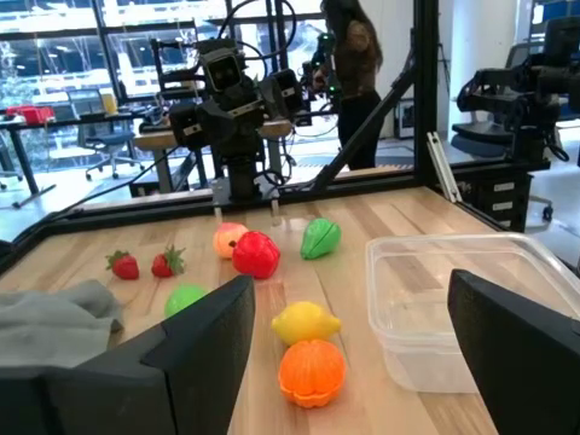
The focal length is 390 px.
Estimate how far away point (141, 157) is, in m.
4.569
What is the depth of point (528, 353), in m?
0.071
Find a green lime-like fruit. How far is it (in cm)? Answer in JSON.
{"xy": [324, 231], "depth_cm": 52.8}
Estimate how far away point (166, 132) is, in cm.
196.6
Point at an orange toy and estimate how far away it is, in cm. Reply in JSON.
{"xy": [313, 367], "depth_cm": 29.4}
